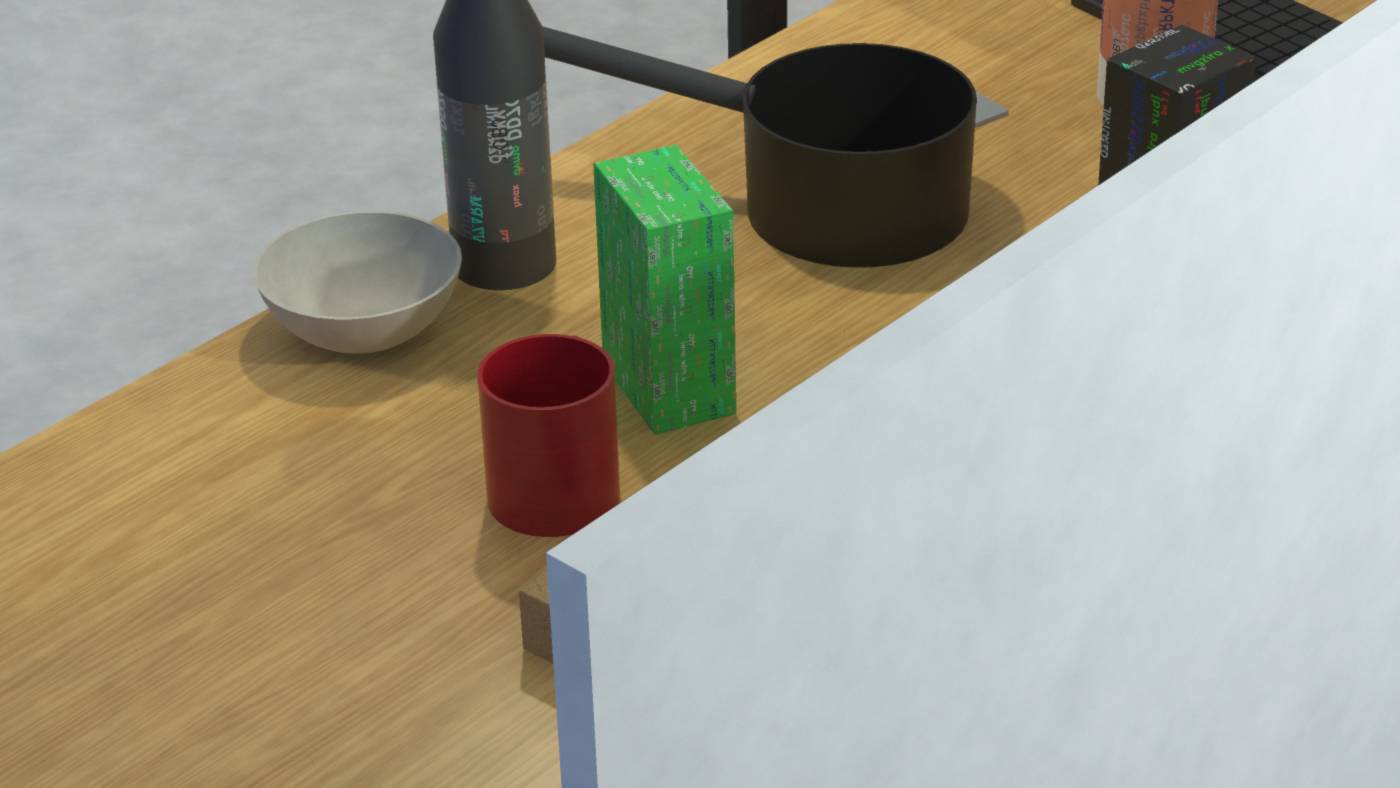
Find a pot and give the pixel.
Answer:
(836, 115)

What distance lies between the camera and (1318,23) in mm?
2273

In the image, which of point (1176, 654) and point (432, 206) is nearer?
point (1176, 654)

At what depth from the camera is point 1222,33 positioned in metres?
2.26

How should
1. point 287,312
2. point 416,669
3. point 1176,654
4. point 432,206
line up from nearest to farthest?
point 1176,654, point 416,669, point 287,312, point 432,206

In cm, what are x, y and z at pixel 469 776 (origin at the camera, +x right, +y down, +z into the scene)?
(-13.0, 21.5, 156.6)

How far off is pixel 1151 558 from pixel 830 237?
68.5 cm

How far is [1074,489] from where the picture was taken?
1262 mm

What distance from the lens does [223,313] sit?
3.32 metres

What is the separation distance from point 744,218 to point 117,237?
1.60 metres

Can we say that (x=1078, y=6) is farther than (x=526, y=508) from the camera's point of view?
Yes

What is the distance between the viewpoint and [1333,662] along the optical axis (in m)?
1.59

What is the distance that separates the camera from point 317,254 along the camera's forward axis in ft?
6.49

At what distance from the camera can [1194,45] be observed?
6.135 feet

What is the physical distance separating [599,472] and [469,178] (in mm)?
303

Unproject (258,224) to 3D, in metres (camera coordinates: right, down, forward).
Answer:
(-0.553, -0.212, 3.491)

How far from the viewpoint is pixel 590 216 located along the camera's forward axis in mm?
2075

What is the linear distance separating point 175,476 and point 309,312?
197 millimetres

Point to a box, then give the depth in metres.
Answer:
(666,287), 1.778 metres
